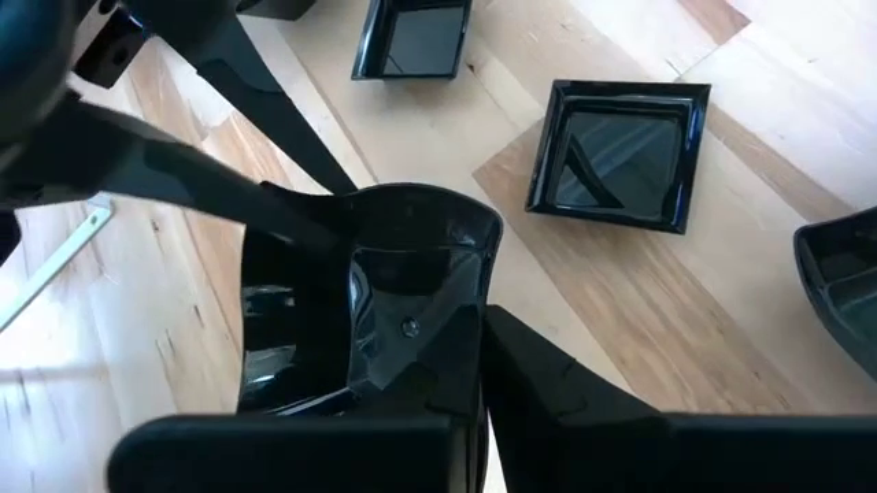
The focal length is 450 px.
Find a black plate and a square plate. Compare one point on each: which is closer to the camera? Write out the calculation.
Black plate: at (836, 245), depth ≈ 13.5 cm
Square plate: at (620, 145), depth ≈ 19.1 cm
Comparison: 13.5 < 19.1
Closer to the camera: black plate
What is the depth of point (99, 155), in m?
0.100
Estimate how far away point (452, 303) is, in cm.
11.8
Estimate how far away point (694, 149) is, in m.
0.172
